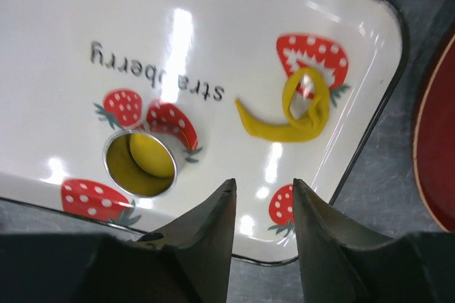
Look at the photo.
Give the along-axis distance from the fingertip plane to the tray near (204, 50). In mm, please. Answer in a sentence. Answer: The approach depth from the fingertips to the tray near (204, 50) is about 112 mm.
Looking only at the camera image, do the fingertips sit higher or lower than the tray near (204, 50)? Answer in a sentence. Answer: In the camera image, the fingertips appear lower than the tray near (204, 50).
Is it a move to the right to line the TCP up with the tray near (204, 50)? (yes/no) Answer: No
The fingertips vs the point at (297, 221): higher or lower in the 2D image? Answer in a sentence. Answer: The fingertips are higher in the 2D image.
